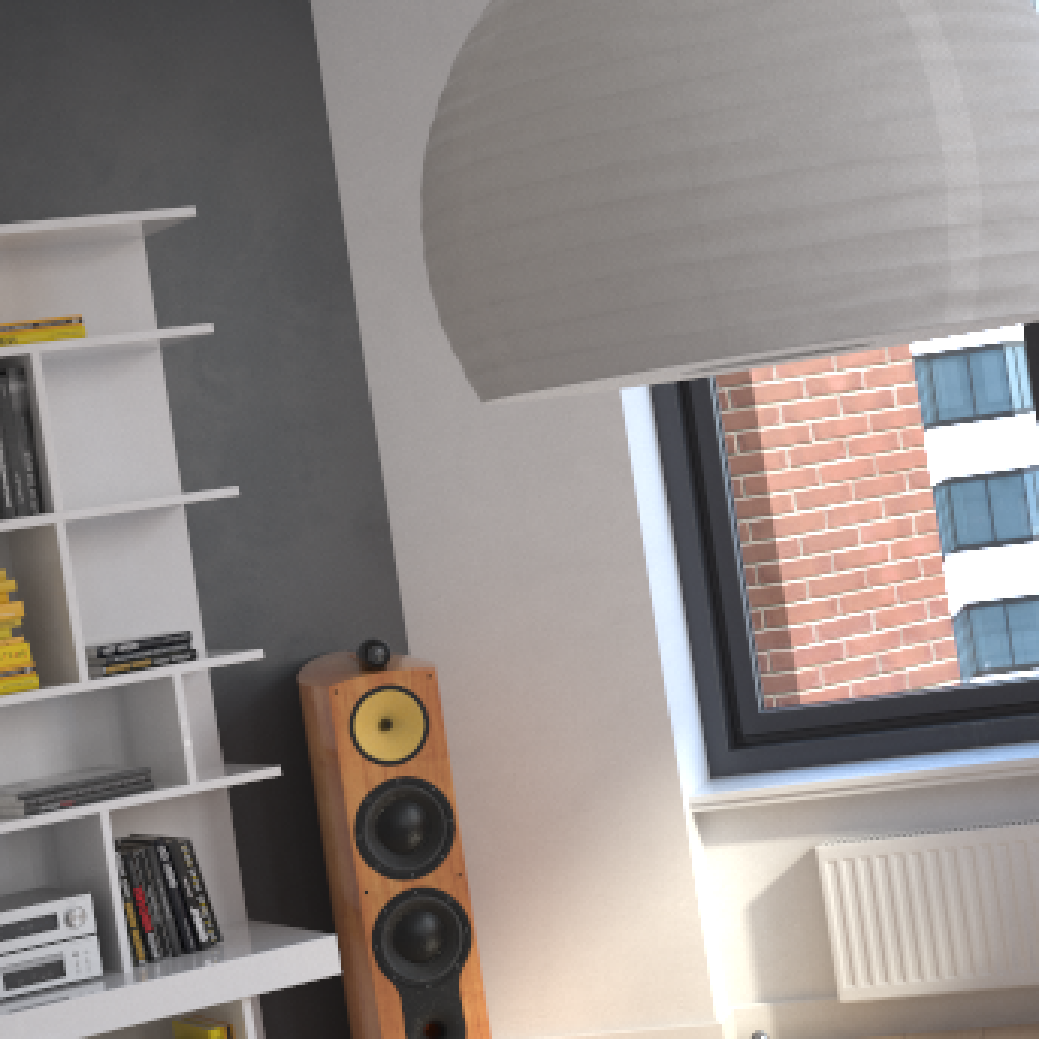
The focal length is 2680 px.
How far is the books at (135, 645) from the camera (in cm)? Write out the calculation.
Opposite edges: (89, 653), (193, 643)
True size ~ 22.2 cm
Size in pixels = sqrt((193 - 89)**2 + (653 - 643)**2) = 104 px
Depth = focal length * true size / size in pixels = 2680 * 22.2 / 104 = 572.1 cm
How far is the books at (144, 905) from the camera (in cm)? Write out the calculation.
Opposite edges: (125, 837), (160, 960)
True size ~ 27.0 cm
Size in pixels = sqrt((160 - 125)**2 + (960 - 837)**2) = 128 px
Depth = focal length * true size / size in pixels = 2680 * 27.0 / 128 = 565.3 cm
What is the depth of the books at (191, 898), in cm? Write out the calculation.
Opposite edges: (175, 835), (210, 946)
True size ~ 24.7 cm
Size in pixels = sqrt((210 - 175)**2 + (946 - 835)**2) = 116 px
Depth = focal length * true size / size in pixels = 2680 * 24.7 / 116 = 570.7 cm
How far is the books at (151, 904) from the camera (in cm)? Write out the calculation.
Opposite edges: (128, 836), (167, 958)
True size ~ 26.9 cm
Size in pixels = sqrt((167 - 128)**2 + (958 - 836)**2) = 128 px
Depth = focal length * true size / size in pixels = 2680 * 26.9 / 128 = 563.2 cm
